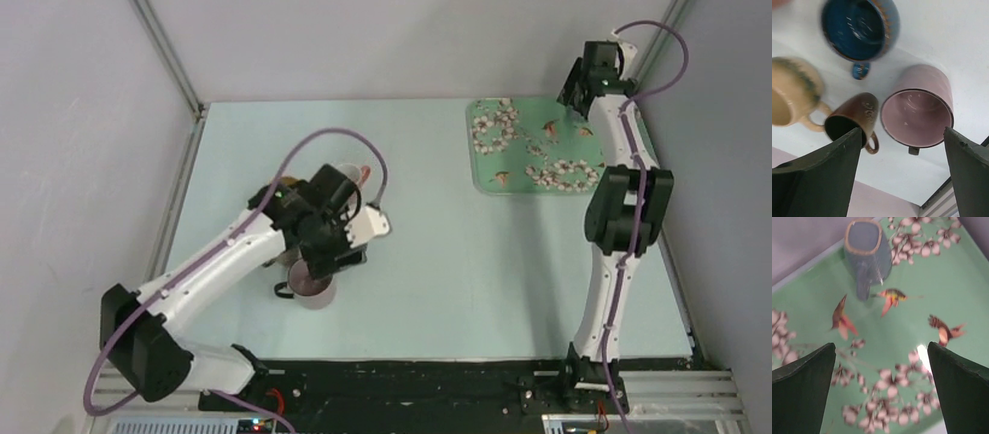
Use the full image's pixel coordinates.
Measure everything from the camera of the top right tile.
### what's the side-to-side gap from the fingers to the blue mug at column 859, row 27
6.0 cm to the left or so.

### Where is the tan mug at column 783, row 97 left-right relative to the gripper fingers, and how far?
Something like 15.9 cm to the left.

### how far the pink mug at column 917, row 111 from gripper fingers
Roughly 13.6 cm.

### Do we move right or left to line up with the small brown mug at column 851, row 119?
That's left.

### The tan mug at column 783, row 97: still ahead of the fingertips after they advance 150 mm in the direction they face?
No

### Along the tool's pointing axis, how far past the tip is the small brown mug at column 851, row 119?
About 5.7 cm, forward only.

